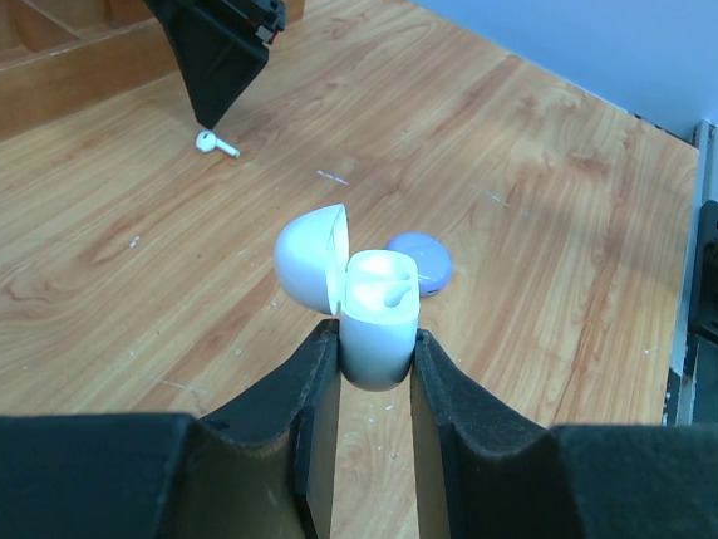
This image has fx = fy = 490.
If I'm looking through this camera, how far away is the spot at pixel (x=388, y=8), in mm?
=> 625 millimeters
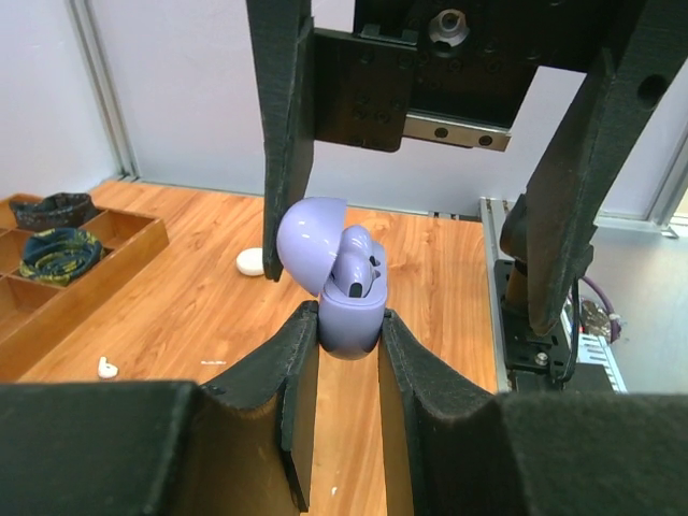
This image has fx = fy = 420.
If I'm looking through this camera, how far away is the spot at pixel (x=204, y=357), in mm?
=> 449 millimeters
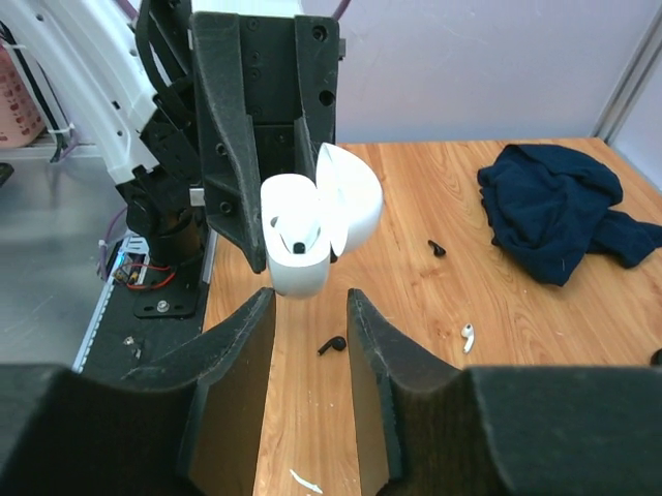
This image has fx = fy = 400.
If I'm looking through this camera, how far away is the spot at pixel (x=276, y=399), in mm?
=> 401 millimeters
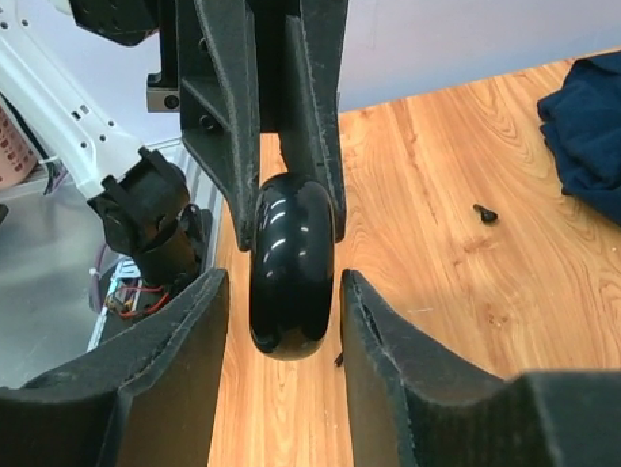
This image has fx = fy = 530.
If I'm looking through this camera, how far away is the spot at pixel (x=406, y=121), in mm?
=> 720 millimeters
